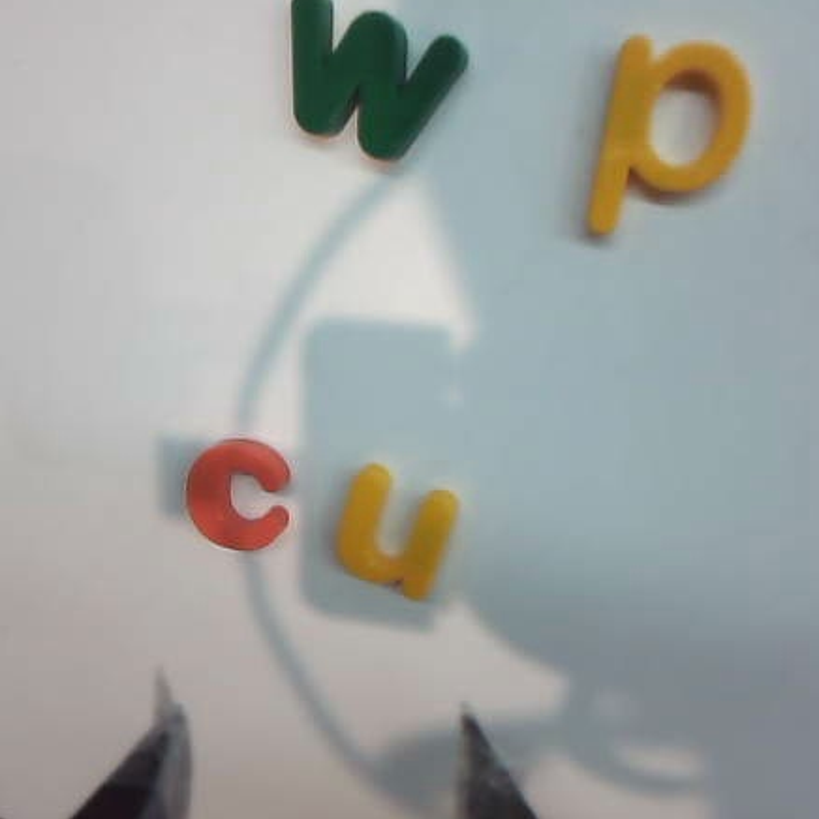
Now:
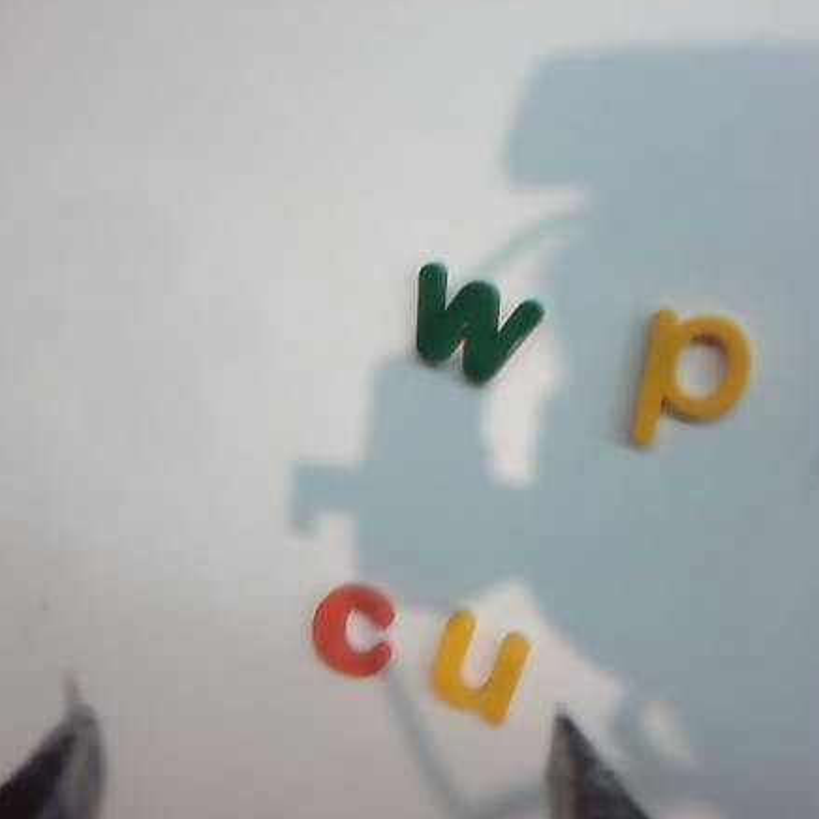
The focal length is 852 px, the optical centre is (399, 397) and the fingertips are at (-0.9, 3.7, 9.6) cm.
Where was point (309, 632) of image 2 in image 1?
[182, 498]
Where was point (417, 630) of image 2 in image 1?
[319, 484]
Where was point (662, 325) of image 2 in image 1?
[631, 63]
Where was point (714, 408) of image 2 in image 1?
[701, 179]
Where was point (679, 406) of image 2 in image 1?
[653, 180]
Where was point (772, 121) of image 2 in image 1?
out of view
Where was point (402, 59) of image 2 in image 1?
out of view
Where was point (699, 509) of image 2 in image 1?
[679, 320]
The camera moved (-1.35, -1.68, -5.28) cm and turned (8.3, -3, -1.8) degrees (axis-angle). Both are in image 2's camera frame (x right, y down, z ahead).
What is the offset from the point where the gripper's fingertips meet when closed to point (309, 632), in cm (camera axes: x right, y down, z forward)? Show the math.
Match in image 1: (182, 498)
Lens distortion: small
Without the rotation = (182, 498) rotated by (-8.3, 3, 1.8) degrees = (219, 618)
Disparity in x = 219 - 309 = -90 px
Pixels from centre = 219 - 399 = -180 px
Depth = (focal length * move right - pixels from centre * move ahead) / disparity = (852 * (-1.35) - (-180) * (-5.28)) / (-90) = (-1150.2 - 950.4) / (-90) = -2100.6 / (-90) = 23.3 cm
Right of the camera = (x - centre x) * depth / focal length = (309 - 399) * 23.3 / 852 = -2.5 cm
Down from the camera = (y - centre y) * depth / focal length = (632 - 397) * 23.3 / 852 = 6.4 cm
From the fingertips = (right, down, depth) - fingertips = (-2.5, 6.4, 23.3) - (-0.9, 3.7, 9.6) = (-1.6, 2.7, 13.7) cm
Between the fingers? no
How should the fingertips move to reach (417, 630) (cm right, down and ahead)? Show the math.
Match in image 1: (319, 484)
Lens distortion: small
Without the rotation = (319, 484) rotated by (-8.3, 3, 1.8) degrees = (358, 609)
Disparity in x = 358 - 417 = -59 px
Pixels from centre = 358 - 399 = -41 px
Depth = (focal length * move right - pixels from centre * move ahead) / disparity = (852 * (-1.35) - (-41) * (-5.28)) / (-59) = (-1150.2 - 216.48) / (-59) = -1366.68 / (-59) = 23.2 cm
Right of the camera = (x - centre x) * depth / focal length = (417 - 399) * 23.2 / 852 = 0.5 cm
Down from the camera = (y - centre y) * depth / focal length = (630 - 397) * 23.2 / 852 = 6.3 cm
From the fingertips = (right, down, depth) - fingertips = (0.5, 6.3, 23.2) - (-0.9, 3.7, 9.6) = (1.4, 2.6, 13.6) cm
Between the fingers? no
